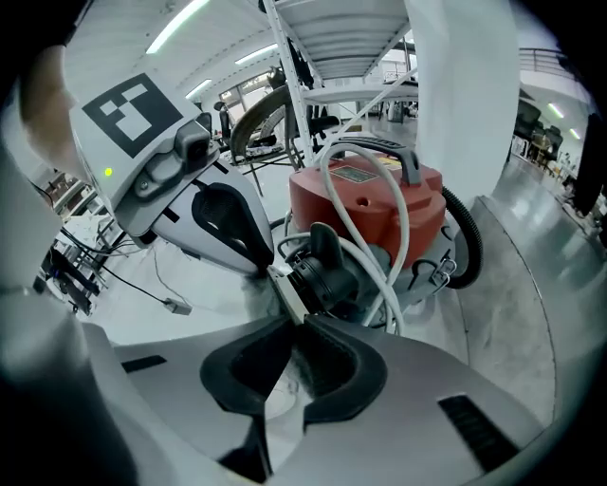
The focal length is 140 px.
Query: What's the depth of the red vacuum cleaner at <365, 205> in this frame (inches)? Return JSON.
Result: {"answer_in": 5.4}
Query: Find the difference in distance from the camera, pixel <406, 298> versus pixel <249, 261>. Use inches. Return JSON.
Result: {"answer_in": 1.3}
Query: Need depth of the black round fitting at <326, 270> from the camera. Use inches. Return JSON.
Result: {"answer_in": 5.3}
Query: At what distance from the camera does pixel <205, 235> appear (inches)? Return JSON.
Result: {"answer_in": 4.3}
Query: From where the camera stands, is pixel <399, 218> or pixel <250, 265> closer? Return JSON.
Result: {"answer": "pixel <399, 218>"}
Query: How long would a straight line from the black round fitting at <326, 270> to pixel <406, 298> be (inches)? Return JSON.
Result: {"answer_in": 5.4}
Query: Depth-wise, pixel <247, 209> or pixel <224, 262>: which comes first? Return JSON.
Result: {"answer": "pixel <224, 262>"}
